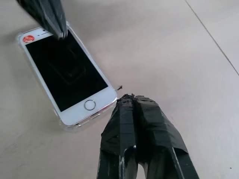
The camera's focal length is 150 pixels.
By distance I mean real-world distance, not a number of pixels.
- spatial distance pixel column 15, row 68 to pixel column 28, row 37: 1.5 inches
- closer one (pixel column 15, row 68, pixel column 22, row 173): Pixel column 22, row 173
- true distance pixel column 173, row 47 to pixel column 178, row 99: 2.7 inches
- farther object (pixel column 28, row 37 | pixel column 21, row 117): Pixel column 28, row 37
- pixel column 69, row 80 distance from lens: 5.9 inches
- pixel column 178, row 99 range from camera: 6.2 inches
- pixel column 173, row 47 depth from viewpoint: 7.3 inches
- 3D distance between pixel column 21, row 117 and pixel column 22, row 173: 1.8 inches
